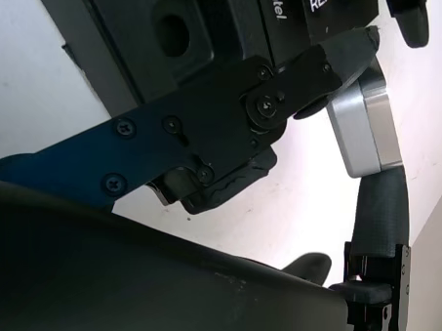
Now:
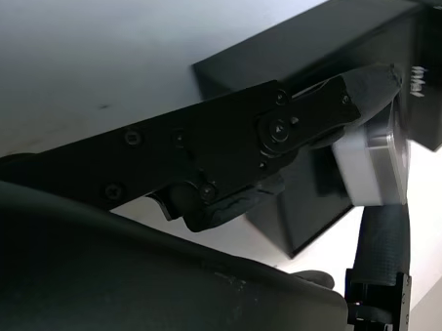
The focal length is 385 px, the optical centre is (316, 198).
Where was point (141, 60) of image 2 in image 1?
out of view
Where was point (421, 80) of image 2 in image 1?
[280, 1]
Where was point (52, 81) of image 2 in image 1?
out of view
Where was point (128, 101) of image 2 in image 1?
out of view
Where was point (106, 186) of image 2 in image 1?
on the gripper
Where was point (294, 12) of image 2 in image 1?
out of view
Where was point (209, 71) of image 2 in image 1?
out of view
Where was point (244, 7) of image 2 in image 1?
out of view
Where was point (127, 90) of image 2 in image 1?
out of view
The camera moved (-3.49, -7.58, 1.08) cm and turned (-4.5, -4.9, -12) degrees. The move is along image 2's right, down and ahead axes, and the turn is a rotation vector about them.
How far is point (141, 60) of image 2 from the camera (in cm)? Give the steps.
Same point in image 1: out of view, so can't triangulate
Depth by eye ≈ 12.4 cm
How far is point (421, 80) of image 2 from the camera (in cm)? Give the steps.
Same point in image 1: (280, 1)
Lens distortion: small
With the camera's turn undone = (280, 1) rotated by (4.5, 4.9, 12) degrees = (359, -39)
Parallax in y = -39 - 80 = -119 px
Pixels from centre = -39 - 198 = -237 px
Depth = (focal length · move down - pixels from centre · move ahead) / parallax = (385 · (-7.58) - (-237) · 1.08) / (-119) = (-2918.3 - (-255.96)) / (-119) = -2662.34 / (-119) = 22.4 cm
